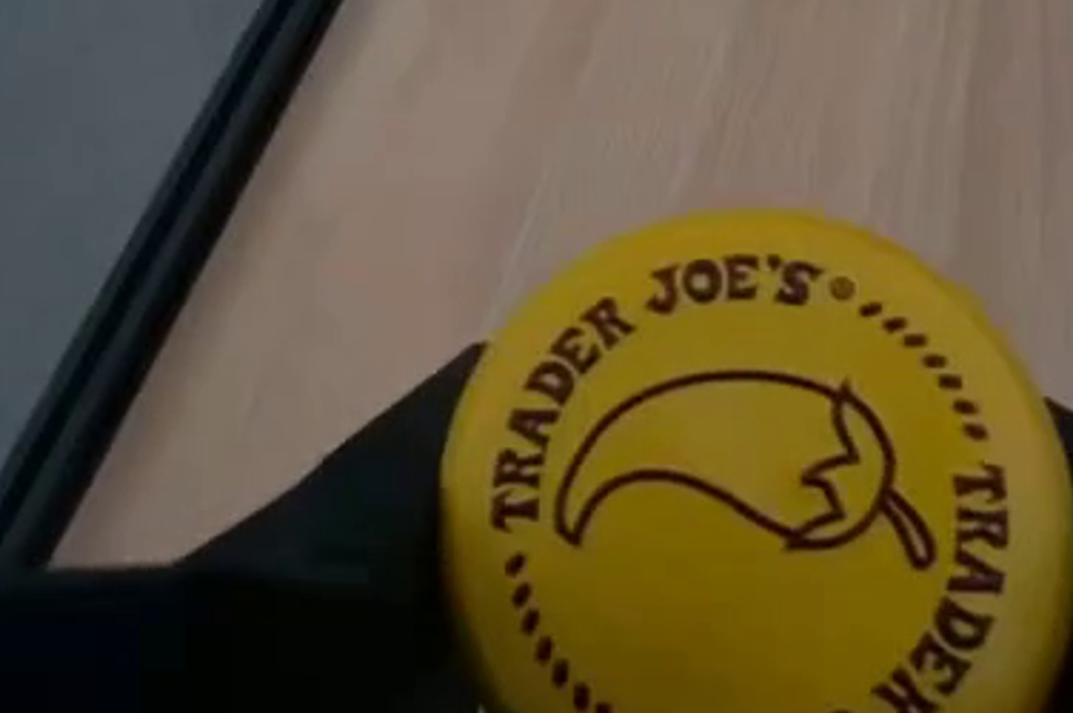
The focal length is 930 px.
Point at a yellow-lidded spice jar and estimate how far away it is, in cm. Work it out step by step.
Location: (757, 466)
Edges: (440, 474), (1068, 474)
Size in the image = 1068 − 440 = 628 px
True size ≈ 4.8 cm
Distance from the camera = focal length × true size ÷ size in the image = 930 × 4.8 ÷ 628 = 7.1 cm
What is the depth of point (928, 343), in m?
0.071
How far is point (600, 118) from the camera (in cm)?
20.6
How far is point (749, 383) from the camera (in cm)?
7.0
